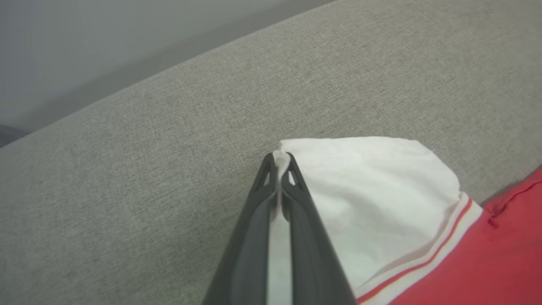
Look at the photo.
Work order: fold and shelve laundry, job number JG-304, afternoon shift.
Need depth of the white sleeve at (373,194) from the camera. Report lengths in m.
Around 0.123 m.
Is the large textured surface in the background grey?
Yes, the textured surface is grey.
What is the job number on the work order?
JG-304
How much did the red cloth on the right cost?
The photo can't show what the red cloth cost, so I can't tell.
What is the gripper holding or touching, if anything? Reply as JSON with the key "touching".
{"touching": "white fabric"}
